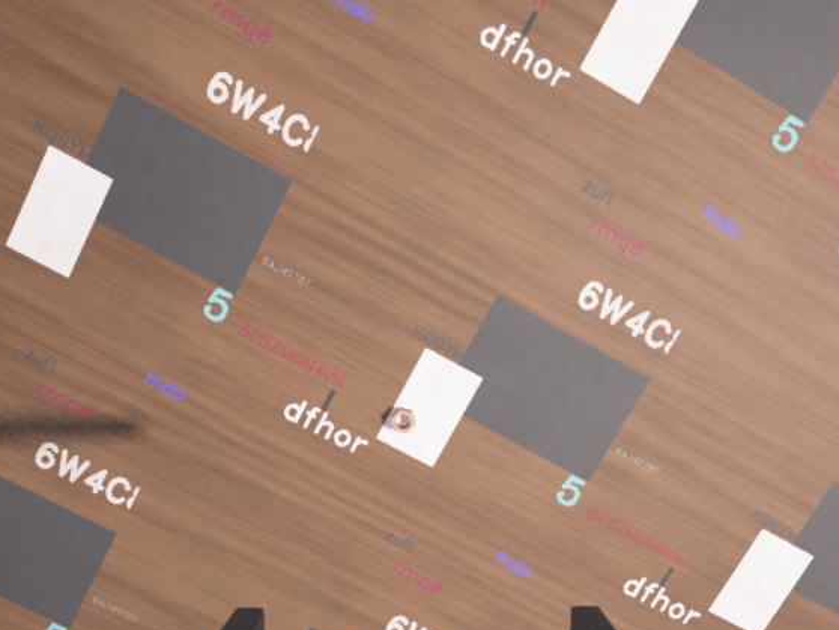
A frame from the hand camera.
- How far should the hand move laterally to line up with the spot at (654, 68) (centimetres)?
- 12.6 cm to the right
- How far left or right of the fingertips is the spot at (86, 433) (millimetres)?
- 189 mm to the left
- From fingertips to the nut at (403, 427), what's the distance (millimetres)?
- 201 mm
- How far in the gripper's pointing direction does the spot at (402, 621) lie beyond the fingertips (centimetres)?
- 20.6 cm
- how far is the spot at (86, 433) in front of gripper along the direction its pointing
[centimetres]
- 20.3 cm
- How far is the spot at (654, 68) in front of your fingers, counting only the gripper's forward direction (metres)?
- 0.204 m
